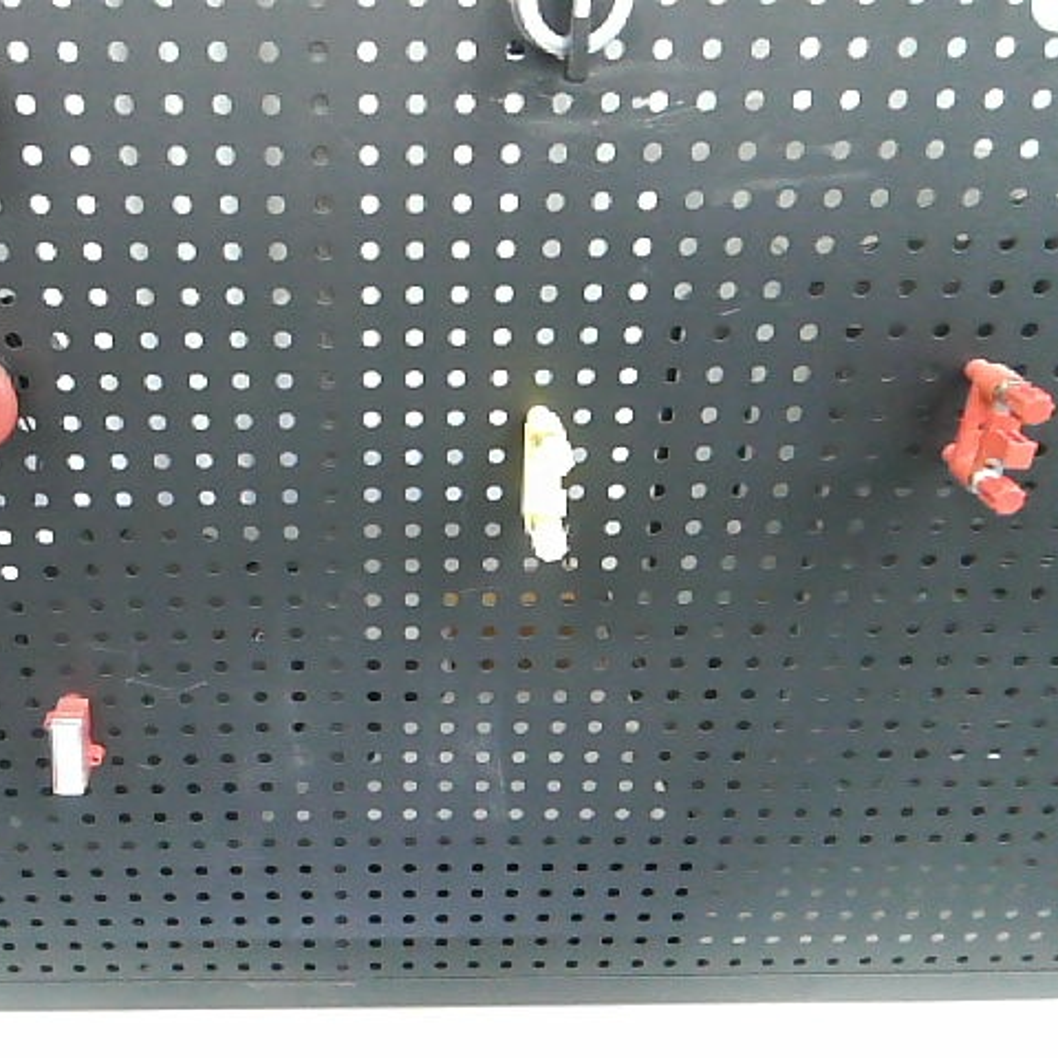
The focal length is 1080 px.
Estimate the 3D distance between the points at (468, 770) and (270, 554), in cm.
13.3
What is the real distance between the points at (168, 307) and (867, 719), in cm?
33.7
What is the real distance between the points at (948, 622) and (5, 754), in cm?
40.2
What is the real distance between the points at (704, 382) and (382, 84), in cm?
15.6
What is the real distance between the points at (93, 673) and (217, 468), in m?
0.11
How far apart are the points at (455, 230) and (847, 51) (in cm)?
13.7
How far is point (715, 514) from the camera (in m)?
0.42
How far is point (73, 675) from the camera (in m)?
0.45
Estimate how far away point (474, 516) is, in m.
0.42
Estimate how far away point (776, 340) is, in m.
0.40
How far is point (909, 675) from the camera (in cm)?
45.7
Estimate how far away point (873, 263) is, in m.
0.38
